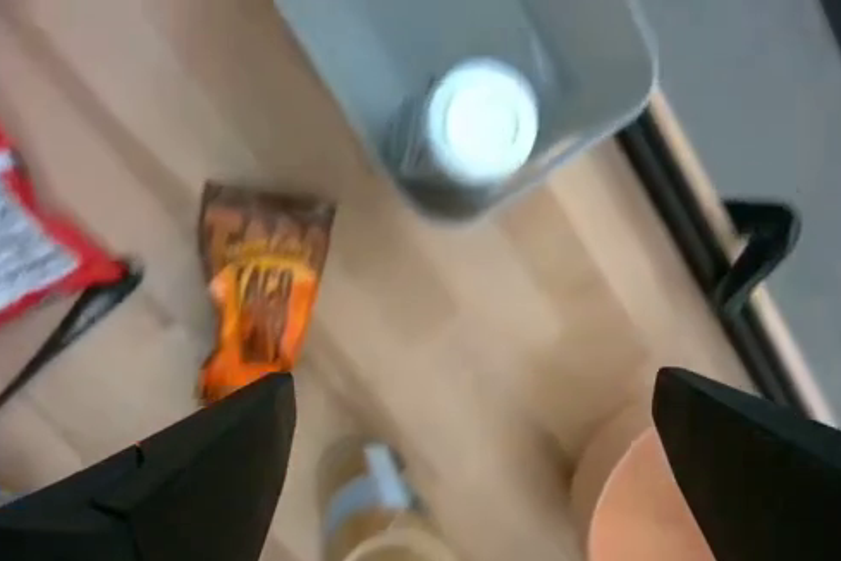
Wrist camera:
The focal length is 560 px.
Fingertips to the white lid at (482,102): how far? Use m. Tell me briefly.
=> The white lid at (482,102) lies roughly 0.146 m from the fingertips.
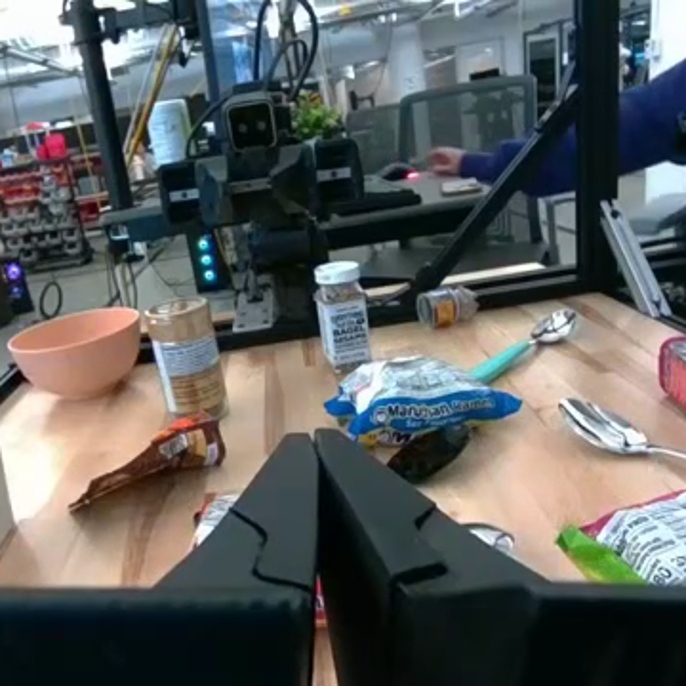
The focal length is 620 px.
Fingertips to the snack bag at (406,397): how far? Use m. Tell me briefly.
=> The snack bag at (406,397) lies roughly 0.349 m from the fingertips.
